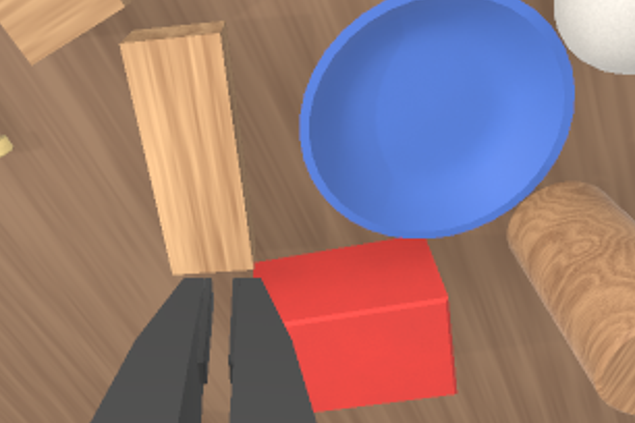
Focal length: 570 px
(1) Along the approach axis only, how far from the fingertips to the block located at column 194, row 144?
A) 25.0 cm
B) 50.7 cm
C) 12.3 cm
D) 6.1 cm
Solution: D) 6.1 cm
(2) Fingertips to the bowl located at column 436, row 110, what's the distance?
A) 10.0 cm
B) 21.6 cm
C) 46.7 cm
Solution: A) 10.0 cm
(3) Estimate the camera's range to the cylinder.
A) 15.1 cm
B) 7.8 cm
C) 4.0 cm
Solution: A) 15.1 cm
